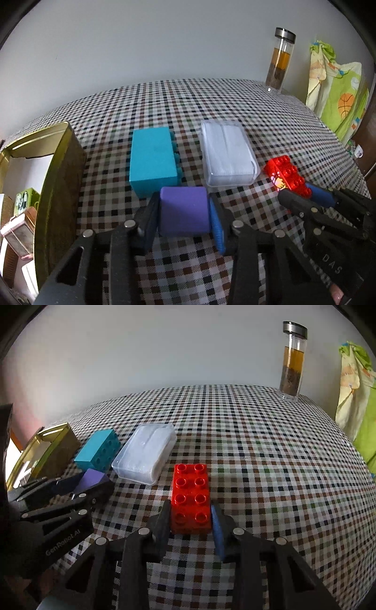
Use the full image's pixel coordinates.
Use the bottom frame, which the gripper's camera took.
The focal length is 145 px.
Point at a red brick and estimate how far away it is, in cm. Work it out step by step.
Pixel: (190, 497)
Edge pixels: (171, 498), (210, 498)
Span in the image = 210 - 171 = 39 px
Real span ≈ 3.1 cm
Distance = focal length × real span / span in the image = 145 × 3.1 / 39 = 11.5 cm
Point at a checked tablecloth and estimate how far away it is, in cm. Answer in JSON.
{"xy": [270, 457], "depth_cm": 15.9}
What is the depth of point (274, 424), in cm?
20.4
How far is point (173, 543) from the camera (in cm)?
10.8
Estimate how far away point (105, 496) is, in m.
0.130
